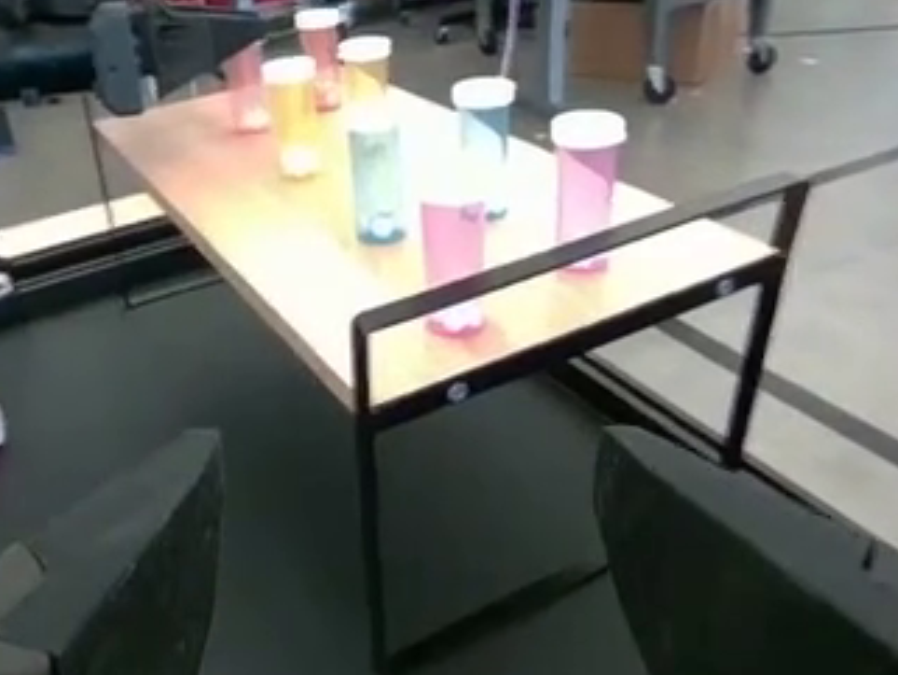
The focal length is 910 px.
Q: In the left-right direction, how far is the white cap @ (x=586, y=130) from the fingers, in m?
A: right 0.093m
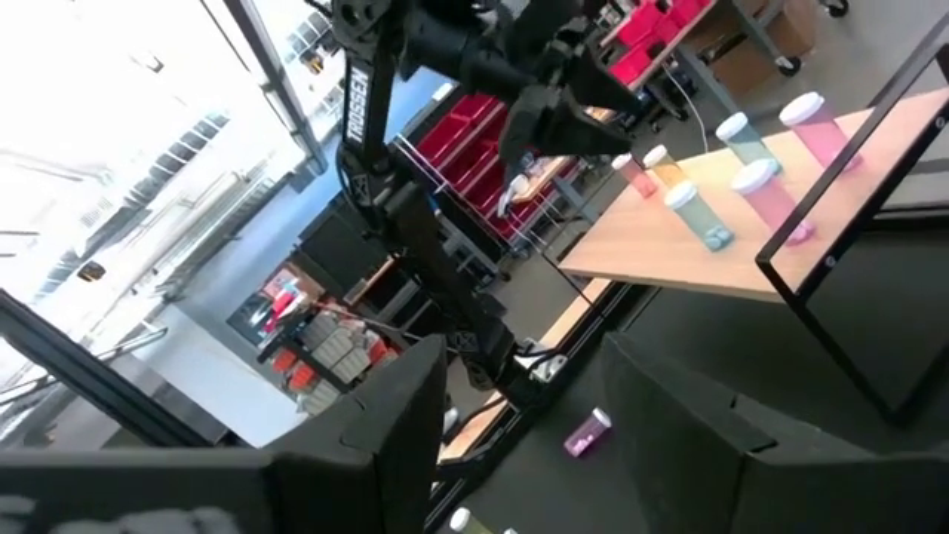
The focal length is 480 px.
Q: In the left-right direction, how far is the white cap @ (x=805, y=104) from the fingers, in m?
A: right 0.226m
